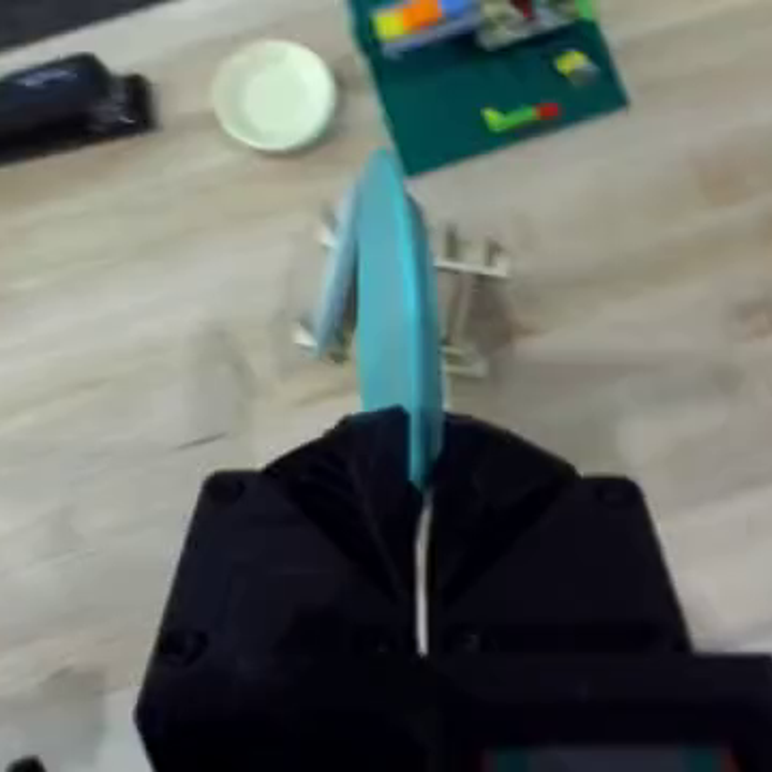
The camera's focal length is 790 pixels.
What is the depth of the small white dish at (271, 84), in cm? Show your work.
Actual size ~ 8.5 cm
Opposite edges: (213, 96), (337, 96)
Apparent size = 337 - 213 = 124 px
Distance from the camera = focal length * actual size / apparent size = 790 * 8.5 / 124 = 54.2 cm
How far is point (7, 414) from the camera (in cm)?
52.5
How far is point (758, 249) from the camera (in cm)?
51.9
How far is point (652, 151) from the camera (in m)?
0.532
